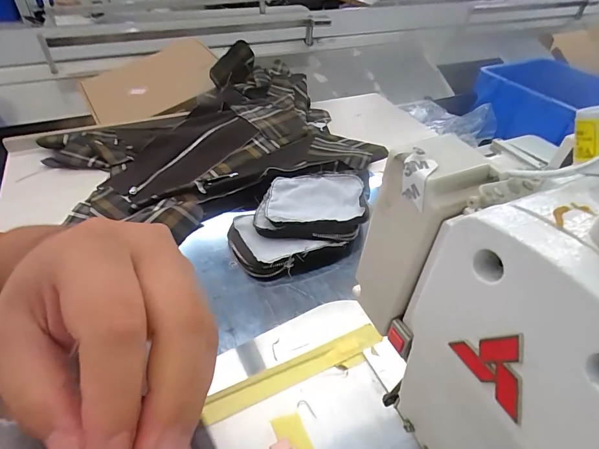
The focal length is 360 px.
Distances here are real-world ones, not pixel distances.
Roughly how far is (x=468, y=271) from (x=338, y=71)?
1186 mm

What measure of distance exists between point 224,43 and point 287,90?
41.2cm

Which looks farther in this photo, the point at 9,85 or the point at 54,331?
the point at 9,85

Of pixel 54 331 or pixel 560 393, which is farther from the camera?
pixel 54 331

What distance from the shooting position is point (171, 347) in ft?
0.427

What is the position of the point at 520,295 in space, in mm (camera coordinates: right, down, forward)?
(84, 27, 136)

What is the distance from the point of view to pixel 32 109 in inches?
37.94

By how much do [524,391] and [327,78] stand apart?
1.203 m

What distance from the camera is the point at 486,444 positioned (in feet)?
0.584

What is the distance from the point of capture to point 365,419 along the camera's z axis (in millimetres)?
328

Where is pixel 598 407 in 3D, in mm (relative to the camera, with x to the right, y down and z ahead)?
(98, 60, 117)

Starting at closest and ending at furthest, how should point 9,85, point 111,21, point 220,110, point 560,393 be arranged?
point 560,393 < point 220,110 < point 9,85 < point 111,21

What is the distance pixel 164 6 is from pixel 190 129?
114.8 cm

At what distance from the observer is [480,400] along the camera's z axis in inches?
6.48

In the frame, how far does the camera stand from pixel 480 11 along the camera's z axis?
4.927ft

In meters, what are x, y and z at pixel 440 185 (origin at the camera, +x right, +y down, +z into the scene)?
(0.068, -0.019, 0.173)

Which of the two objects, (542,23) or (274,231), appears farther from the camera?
(542,23)

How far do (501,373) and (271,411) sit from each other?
234mm

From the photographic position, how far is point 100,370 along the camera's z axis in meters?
0.118

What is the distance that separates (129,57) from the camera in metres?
0.977

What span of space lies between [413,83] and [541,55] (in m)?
0.439

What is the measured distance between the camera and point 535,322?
133 millimetres

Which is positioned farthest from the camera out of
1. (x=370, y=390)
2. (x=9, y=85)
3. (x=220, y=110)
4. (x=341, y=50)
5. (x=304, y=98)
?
(x=341, y=50)
